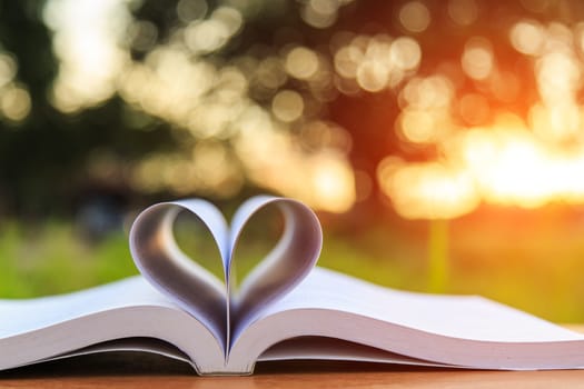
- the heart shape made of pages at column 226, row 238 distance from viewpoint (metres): 0.571
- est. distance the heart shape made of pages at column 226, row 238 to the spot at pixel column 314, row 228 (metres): 0.075
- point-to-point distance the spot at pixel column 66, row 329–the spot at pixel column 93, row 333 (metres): 0.014
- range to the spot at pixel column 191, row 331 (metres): 0.489
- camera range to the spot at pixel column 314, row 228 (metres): 0.513
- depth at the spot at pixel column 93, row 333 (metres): 0.485
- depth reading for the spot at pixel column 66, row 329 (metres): 0.486
